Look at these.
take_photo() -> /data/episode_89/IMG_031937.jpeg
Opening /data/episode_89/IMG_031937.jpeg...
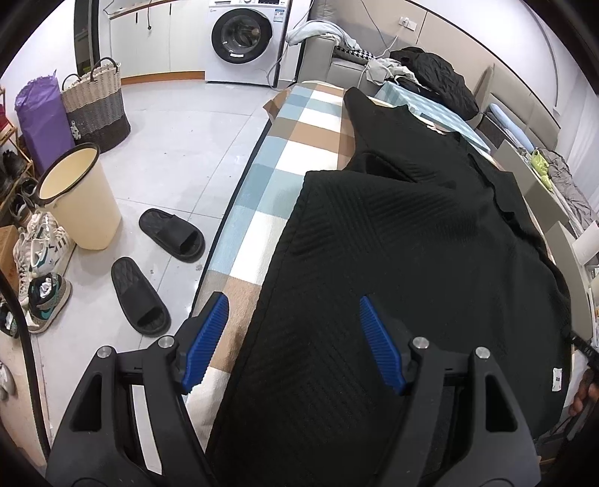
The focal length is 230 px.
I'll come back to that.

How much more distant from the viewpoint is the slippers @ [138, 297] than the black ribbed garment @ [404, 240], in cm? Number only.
40.4

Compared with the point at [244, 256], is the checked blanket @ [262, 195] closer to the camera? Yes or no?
no

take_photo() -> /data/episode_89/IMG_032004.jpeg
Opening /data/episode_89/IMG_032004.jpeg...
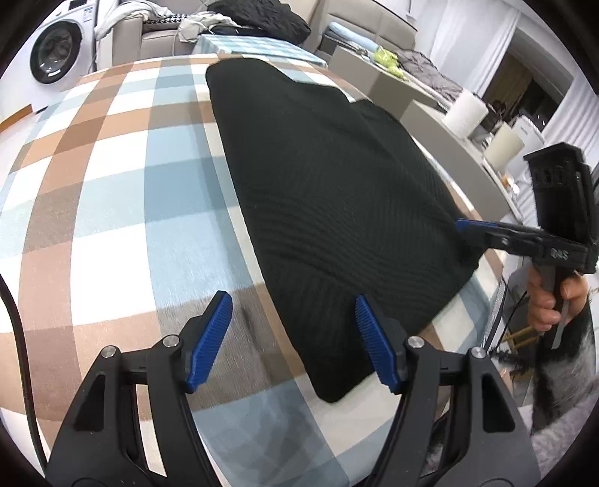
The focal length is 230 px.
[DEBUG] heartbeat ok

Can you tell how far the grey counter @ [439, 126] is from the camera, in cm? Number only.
47.5

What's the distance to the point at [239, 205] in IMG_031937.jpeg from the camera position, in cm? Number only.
23.3

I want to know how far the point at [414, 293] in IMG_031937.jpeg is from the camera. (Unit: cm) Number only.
17.1

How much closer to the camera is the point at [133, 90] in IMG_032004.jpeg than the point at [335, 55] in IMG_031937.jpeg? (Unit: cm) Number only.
127.7

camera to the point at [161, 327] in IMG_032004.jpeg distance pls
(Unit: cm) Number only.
11.9

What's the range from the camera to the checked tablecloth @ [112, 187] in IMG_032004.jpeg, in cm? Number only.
15.8

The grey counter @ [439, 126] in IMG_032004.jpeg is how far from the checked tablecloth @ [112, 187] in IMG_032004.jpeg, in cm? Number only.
68.4

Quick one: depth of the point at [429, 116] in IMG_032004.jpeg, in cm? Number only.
49.0

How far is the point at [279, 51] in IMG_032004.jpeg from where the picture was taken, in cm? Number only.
102.8

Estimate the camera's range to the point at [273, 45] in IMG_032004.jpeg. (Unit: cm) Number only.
110.2

